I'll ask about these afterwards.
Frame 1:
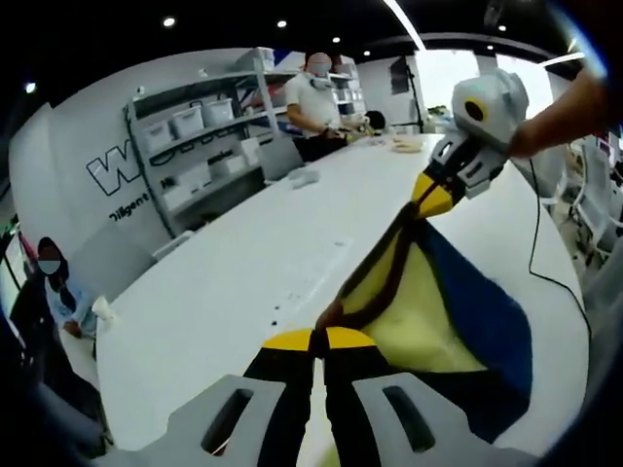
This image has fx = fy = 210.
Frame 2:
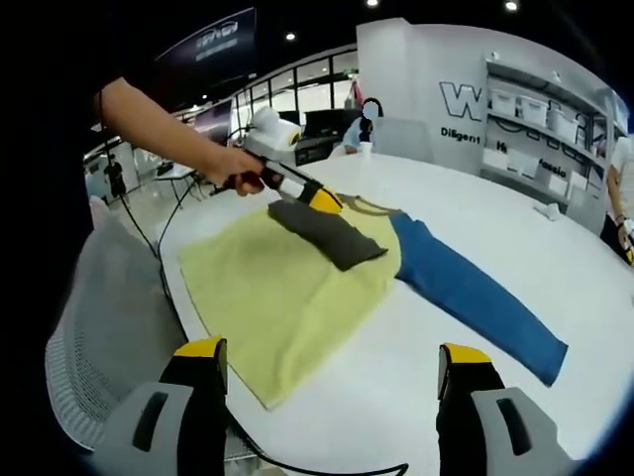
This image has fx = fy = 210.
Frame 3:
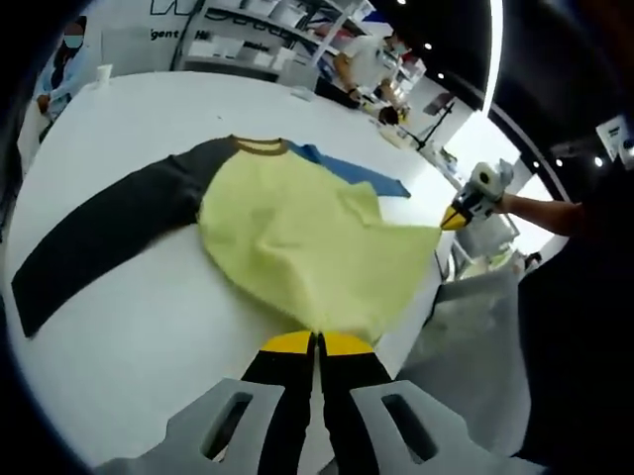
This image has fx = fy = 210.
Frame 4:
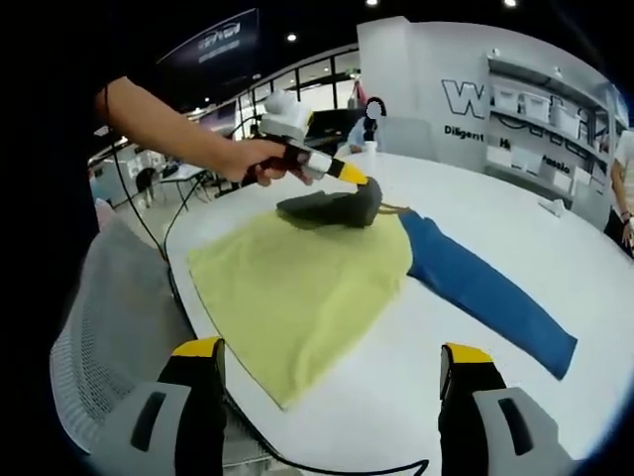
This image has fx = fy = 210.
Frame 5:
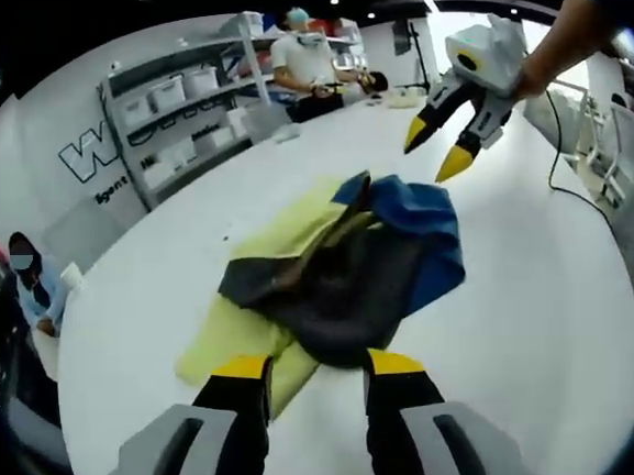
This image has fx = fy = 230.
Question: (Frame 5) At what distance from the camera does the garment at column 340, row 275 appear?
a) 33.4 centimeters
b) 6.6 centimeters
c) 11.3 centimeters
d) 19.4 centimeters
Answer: d)

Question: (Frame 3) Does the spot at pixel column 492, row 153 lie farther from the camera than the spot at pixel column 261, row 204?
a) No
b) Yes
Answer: b)

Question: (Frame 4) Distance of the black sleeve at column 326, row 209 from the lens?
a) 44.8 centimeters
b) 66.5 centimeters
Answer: a)

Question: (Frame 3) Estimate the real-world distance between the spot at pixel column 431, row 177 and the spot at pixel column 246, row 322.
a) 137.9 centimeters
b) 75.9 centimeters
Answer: a)

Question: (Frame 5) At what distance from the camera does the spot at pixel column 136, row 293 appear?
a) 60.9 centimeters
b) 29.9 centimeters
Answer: b)

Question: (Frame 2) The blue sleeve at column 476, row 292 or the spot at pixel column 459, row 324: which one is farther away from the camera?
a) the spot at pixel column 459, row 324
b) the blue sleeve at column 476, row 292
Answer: b)

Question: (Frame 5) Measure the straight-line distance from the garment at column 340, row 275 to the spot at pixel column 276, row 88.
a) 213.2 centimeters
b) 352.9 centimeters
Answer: b)

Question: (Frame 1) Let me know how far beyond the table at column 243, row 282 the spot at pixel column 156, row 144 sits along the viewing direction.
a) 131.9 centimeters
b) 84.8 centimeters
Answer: b)

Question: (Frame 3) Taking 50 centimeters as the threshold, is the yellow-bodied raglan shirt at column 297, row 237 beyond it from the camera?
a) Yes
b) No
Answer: b)

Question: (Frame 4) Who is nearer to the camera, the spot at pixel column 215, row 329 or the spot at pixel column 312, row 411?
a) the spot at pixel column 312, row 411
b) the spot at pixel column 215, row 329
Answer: a)

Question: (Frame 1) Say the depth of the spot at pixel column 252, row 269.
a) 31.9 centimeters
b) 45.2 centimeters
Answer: b)

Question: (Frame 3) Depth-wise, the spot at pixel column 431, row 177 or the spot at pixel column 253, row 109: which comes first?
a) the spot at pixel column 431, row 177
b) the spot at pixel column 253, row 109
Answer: b)

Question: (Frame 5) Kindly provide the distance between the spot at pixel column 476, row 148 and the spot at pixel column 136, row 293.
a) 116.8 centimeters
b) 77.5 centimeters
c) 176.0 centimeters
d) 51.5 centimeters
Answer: d)

